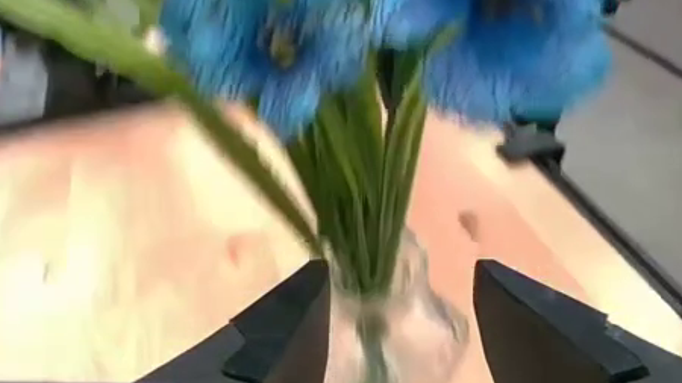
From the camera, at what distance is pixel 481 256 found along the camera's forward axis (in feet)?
1.134

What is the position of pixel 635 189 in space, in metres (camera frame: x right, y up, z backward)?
(0.988, 0.005, -1.596)

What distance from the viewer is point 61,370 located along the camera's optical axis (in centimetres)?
29.8

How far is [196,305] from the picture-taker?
32.8cm

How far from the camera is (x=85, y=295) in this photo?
0.339m

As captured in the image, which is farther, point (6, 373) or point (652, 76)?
point (652, 76)

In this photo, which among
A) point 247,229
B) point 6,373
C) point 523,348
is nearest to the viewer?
point 523,348

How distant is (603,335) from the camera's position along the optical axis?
0.068 meters

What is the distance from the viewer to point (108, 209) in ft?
1.318

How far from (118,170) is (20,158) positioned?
100 mm

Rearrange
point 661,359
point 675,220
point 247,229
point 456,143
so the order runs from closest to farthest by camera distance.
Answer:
point 661,359 < point 247,229 < point 456,143 < point 675,220

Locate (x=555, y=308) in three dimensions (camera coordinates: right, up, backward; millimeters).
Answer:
(35, -19, -78)

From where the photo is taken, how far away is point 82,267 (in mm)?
357

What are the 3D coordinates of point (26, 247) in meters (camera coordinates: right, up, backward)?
(-0.235, -0.042, -0.374)

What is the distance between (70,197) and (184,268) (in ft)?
0.456

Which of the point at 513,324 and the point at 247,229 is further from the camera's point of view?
the point at 247,229

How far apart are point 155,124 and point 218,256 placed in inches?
7.69

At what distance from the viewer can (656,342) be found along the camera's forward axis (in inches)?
11.36

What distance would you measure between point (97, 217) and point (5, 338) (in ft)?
0.361

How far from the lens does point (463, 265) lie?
1.118 feet

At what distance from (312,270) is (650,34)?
3.076 m

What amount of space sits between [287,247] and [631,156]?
1758 millimetres

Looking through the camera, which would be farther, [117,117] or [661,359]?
[117,117]
